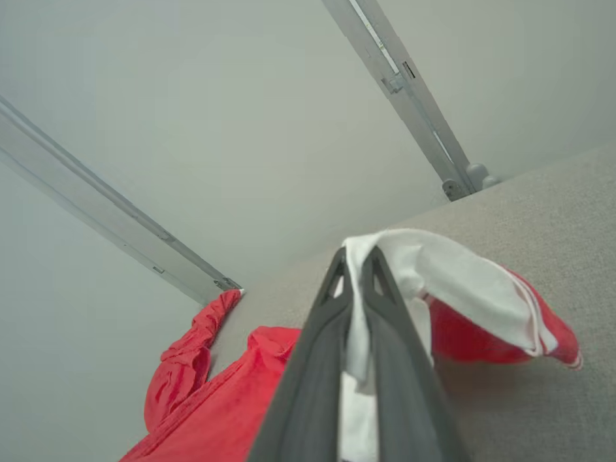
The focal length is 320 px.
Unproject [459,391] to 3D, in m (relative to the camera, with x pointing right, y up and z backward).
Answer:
(0.119, -0.127, -0.240)

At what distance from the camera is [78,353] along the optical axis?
3.315 ft

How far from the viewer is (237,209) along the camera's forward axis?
1036 millimetres

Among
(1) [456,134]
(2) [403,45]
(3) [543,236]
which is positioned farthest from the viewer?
(1) [456,134]

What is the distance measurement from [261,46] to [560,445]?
0.739m

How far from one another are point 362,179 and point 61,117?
0.936 metres

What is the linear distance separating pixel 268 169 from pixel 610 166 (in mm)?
720

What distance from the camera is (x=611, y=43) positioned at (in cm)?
43.3

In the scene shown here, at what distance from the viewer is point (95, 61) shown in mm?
842

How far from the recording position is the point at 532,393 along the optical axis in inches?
8.05

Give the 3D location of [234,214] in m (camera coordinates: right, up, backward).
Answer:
(-0.231, 0.051, -1.059)

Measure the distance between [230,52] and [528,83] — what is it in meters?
0.587

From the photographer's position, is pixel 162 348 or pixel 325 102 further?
pixel 162 348

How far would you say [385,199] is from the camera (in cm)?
79.7

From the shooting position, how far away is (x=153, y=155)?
3.290 feet

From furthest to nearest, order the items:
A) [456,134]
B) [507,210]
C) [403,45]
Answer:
[456,134], [403,45], [507,210]

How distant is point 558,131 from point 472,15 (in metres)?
0.268

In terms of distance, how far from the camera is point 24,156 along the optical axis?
1.048m

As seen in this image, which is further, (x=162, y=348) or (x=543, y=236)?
(x=162, y=348)

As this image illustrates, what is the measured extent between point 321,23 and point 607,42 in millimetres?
473

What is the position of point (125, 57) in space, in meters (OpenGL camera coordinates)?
(-0.428, 0.411, -0.797)

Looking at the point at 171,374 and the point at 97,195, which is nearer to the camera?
the point at 171,374

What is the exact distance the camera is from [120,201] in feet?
3.960
